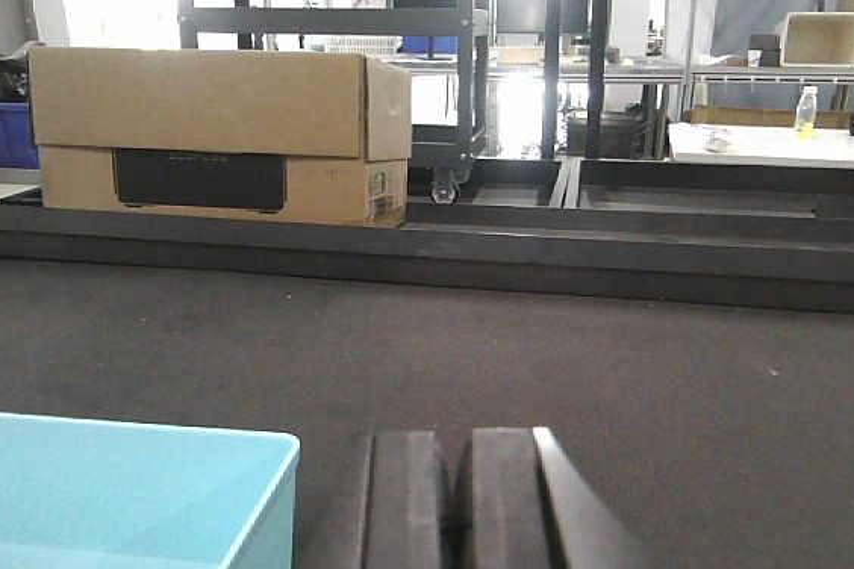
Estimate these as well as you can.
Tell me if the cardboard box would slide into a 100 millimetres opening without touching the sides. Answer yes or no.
no
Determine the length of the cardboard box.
approx. 542 millimetres
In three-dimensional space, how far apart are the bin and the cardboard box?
approx. 660 millimetres
